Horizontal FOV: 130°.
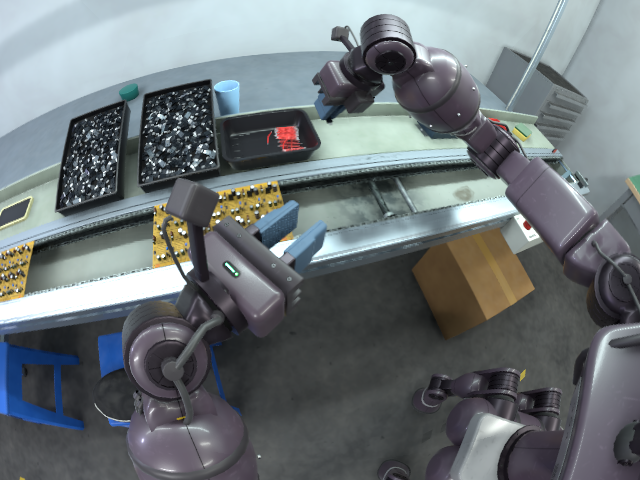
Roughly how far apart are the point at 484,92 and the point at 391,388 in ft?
4.887

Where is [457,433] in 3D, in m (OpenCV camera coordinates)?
(0.354, 0.498, 0.545)

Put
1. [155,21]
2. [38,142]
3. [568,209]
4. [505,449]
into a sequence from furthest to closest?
1. [155,21]
2. [38,142]
3. [505,449]
4. [568,209]

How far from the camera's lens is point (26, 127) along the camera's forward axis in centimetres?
72.2

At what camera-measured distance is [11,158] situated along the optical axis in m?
0.617

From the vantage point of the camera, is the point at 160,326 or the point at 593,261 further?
the point at 593,261

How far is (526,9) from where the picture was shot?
1.006 metres

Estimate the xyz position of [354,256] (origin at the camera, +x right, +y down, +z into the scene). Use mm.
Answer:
(65, 31, 526)

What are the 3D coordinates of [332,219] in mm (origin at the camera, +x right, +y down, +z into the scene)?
(29, -47, 645)

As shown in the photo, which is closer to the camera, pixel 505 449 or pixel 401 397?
pixel 505 449

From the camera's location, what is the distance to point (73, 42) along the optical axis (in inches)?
25.42

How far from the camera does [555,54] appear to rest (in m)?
1.331

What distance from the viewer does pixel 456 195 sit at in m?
0.739

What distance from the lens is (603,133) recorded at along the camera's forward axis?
1.344 m

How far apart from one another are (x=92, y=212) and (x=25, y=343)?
52.58 inches

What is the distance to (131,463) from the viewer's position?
733 mm

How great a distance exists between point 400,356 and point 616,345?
40.58 inches

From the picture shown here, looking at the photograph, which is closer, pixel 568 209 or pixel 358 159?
pixel 568 209

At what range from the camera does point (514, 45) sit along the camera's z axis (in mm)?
1265

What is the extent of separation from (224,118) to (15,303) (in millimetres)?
687

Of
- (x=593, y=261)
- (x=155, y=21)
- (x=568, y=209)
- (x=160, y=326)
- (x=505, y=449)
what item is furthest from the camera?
(x=155, y=21)

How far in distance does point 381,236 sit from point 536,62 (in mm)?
1188

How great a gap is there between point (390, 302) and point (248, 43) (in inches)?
53.80
